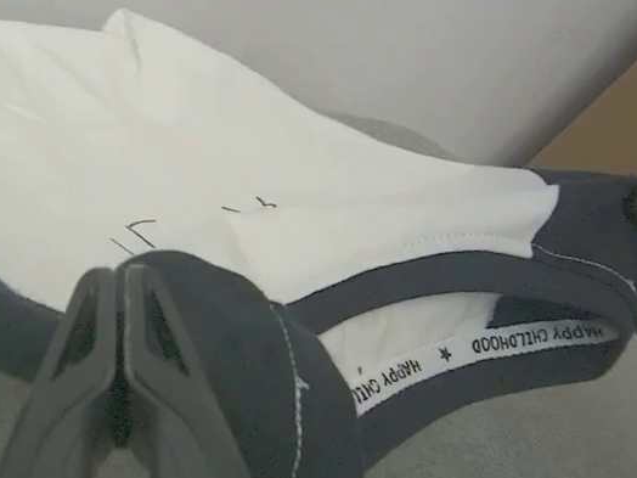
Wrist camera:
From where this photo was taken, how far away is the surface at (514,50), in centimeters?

93.0

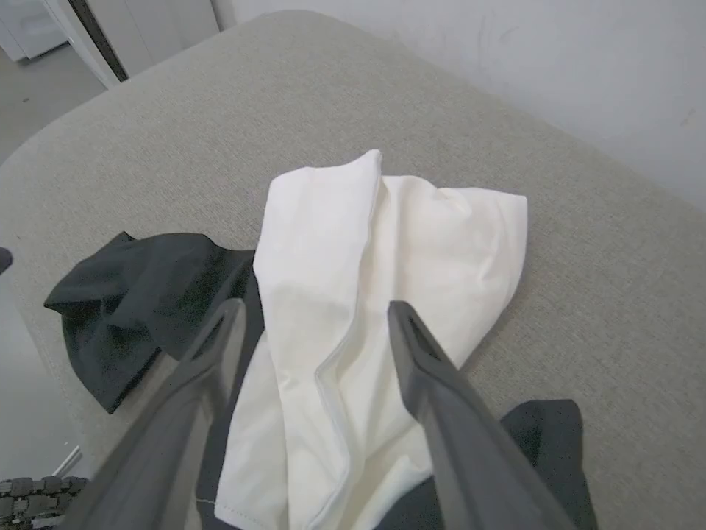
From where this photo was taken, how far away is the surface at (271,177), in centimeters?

29.6

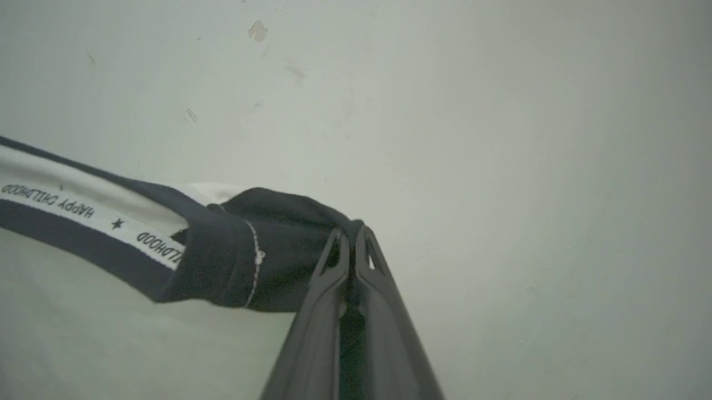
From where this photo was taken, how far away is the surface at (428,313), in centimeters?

28.3

